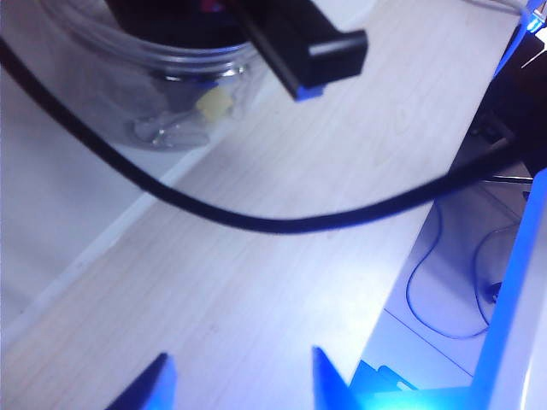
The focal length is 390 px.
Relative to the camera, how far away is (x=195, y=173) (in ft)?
0.82

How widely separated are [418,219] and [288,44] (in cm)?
24.4

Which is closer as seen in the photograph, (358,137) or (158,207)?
(158,207)

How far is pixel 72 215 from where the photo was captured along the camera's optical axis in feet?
0.54

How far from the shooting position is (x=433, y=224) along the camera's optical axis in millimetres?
1217

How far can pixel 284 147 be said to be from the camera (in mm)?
280

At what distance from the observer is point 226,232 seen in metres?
0.24

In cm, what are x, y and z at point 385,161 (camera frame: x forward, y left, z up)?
(30.7, -8.2, 3.5)

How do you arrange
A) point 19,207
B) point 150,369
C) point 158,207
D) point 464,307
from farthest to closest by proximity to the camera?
point 464,307 → point 158,207 → point 19,207 → point 150,369

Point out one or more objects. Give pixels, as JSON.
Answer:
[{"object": "box", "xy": [163, 94]}, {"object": "yellow clip", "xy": [214, 103]}]

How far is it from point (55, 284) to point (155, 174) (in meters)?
0.06

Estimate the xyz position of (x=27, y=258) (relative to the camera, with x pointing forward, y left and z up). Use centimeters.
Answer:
(15.2, 9.9, -2.0)

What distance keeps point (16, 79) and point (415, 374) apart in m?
1.09

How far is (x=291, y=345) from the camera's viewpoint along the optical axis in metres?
0.23

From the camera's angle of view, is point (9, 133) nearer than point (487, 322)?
Yes

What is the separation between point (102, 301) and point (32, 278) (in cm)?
6.2

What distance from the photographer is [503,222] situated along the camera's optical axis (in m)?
1.32

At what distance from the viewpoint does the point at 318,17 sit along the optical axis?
81 millimetres
